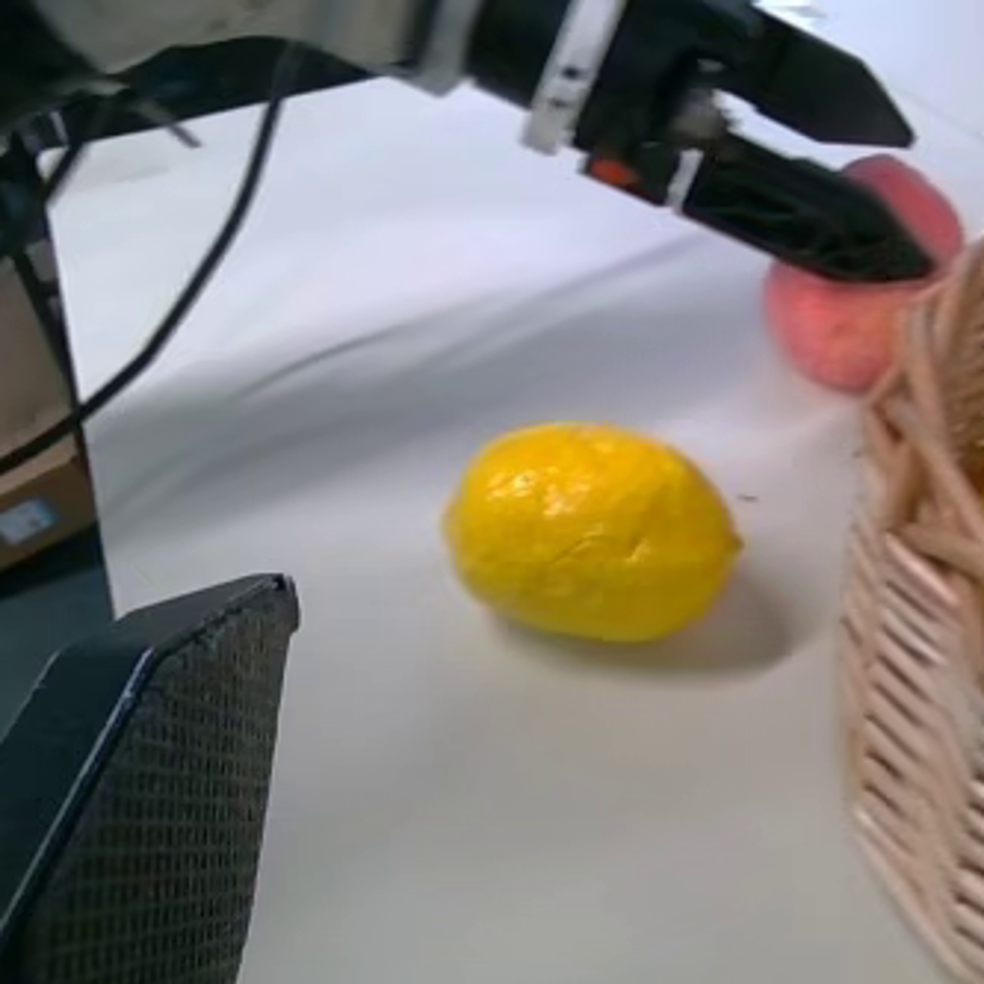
Question: If I'm looking through this camera, how far away is the yellow lemon at (586,530) in cm? Reply in plain English.
Answer: 27.0 cm, roughly.

Question: Determine the physical width of the yellow lemon at (586,530). Answer in cm. Reply in plain English.
Answer: 6.7 cm wide.

